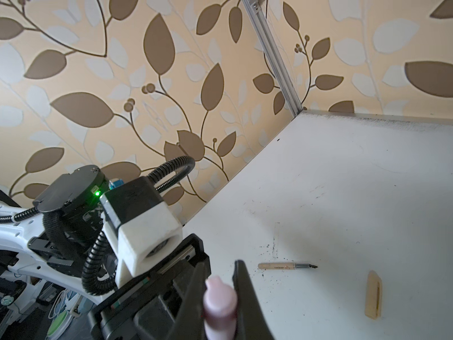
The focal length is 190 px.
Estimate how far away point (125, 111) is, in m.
0.61
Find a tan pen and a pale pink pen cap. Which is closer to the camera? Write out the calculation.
Tan pen: at (284, 265), depth ≈ 39.0 cm
Pale pink pen cap: at (220, 301), depth ≈ 6.8 cm
Depths: 6.8 < 39.0
Closer: pale pink pen cap
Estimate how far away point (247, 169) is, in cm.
71.7
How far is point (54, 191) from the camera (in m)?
0.19
